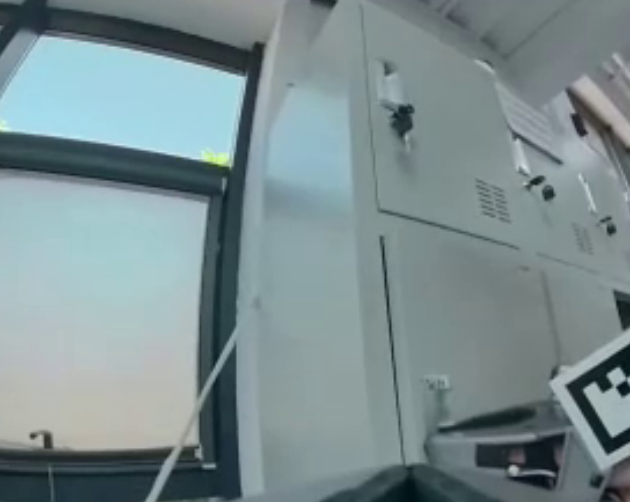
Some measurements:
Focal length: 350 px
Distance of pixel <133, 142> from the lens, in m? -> Approximately 1.139 m
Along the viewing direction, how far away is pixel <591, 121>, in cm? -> Approximately 417.7 cm
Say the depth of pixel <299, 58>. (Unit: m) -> Approximately 1.107 m
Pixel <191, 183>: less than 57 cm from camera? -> No
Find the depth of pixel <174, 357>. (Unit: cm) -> Approximately 90.8 cm
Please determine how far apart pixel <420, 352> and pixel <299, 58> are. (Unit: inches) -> Approximately 42.8 in
